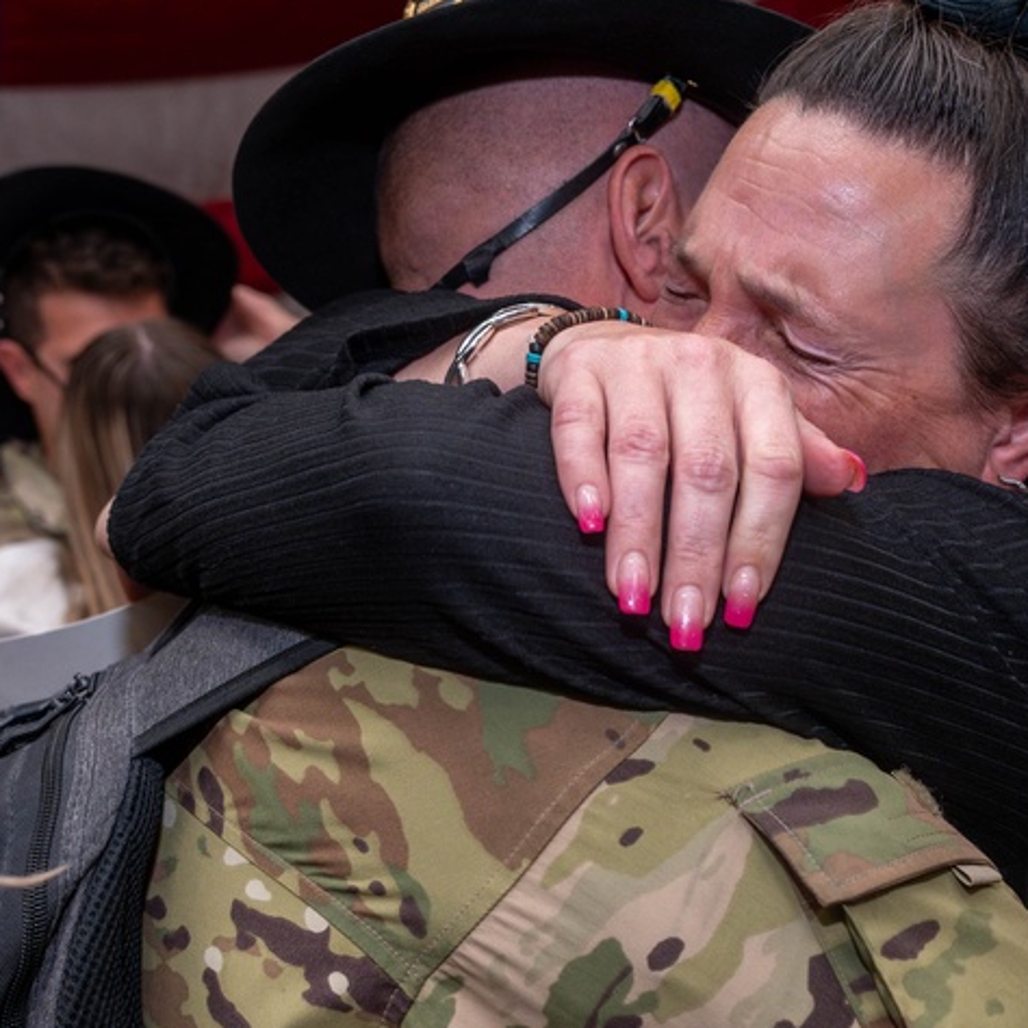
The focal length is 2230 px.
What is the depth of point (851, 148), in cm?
117.4
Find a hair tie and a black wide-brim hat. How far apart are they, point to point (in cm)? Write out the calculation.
Hair tie: at (985, 9), depth ≈ 119.9 cm
Black wide-brim hat: at (467, 48), depth ≈ 136.7 cm
Difference across the image ≈ 29.3 cm
Depth difference = 136.7 − 119.9 = 16.8 cm
Straight-line distance = √(difference across the image² + depth difference²) = √(29.3² + 16.8²) = 33.8 cm
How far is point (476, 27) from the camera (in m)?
1.34
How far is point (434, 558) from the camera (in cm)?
99.1
